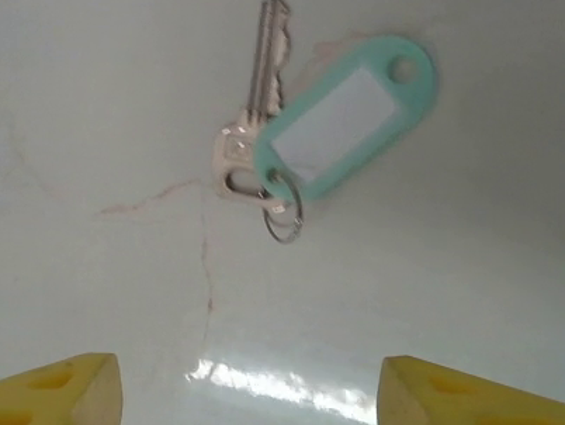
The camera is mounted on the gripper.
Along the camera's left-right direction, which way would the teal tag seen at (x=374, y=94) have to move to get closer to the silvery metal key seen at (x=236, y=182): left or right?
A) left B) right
A
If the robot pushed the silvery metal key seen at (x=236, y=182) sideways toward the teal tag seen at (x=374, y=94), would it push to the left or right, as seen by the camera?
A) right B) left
A
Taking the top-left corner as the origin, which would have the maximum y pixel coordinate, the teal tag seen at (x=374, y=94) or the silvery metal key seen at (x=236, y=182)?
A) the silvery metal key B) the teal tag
A
